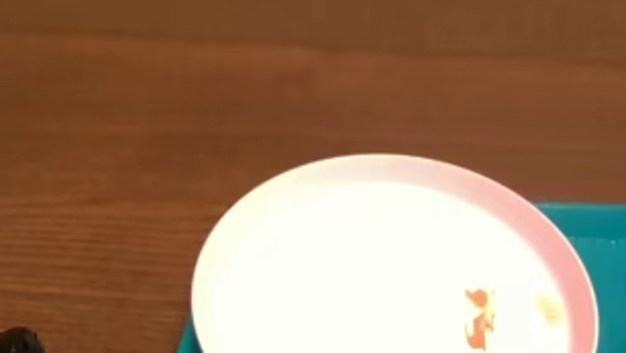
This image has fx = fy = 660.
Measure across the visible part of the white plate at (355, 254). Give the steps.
Actual size ≈ 18.3 cm
Opposite edges: (192, 312), (596, 312)
Size in pixels = 596 − 192 = 404 px
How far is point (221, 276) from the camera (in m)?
0.312
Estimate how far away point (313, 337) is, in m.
0.306
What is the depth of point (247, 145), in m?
0.461
